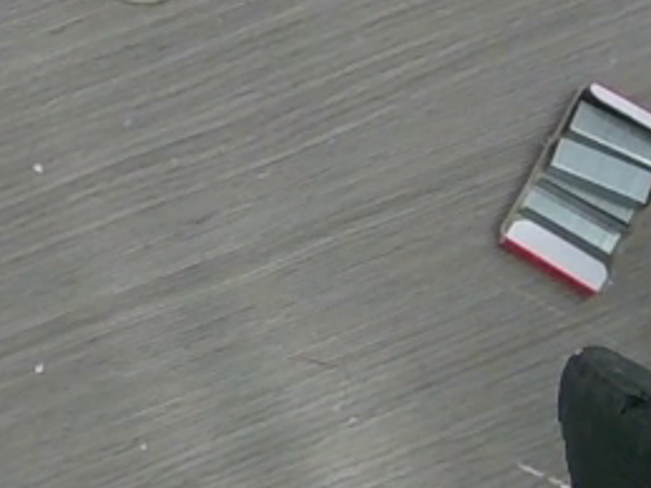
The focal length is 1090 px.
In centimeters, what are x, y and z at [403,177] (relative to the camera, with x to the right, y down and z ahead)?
(2.8, -2.4, 40.0)

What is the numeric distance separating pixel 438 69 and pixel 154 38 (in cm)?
10.7

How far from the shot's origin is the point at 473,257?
1.294ft

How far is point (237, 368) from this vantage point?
37.8 centimetres

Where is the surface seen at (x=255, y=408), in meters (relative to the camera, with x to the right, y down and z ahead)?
(-0.025, 0.057, 0.375)

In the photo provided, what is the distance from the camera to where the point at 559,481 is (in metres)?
0.378

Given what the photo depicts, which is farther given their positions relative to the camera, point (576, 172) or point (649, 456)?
point (576, 172)

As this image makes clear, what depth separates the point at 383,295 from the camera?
0.388m

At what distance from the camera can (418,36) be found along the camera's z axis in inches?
16.27

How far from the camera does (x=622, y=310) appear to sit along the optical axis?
394 mm

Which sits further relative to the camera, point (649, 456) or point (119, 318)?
point (119, 318)

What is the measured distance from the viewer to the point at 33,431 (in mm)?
367

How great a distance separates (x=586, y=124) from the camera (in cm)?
40.1

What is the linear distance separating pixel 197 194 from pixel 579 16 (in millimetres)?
161

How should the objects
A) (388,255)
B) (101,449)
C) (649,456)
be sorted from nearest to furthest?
(649,456) → (101,449) → (388,255)

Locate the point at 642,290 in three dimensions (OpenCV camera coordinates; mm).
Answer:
(112, 17, 397)

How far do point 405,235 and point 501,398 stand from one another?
0.066 meters

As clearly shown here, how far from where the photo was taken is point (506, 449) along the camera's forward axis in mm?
379

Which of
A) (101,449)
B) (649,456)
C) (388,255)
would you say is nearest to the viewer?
(649,456)

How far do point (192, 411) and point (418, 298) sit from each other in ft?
0.292

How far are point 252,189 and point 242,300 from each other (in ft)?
0.134

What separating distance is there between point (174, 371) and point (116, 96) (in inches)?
4.09
